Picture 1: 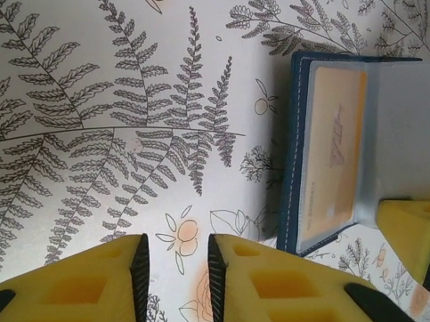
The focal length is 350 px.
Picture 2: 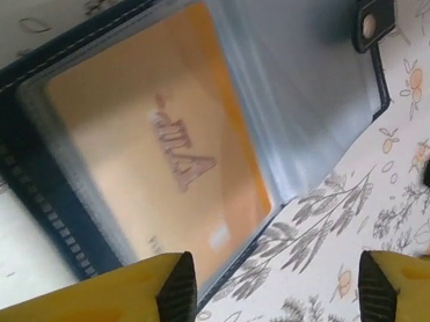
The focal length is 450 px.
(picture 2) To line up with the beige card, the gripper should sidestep left.
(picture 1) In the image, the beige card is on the right.
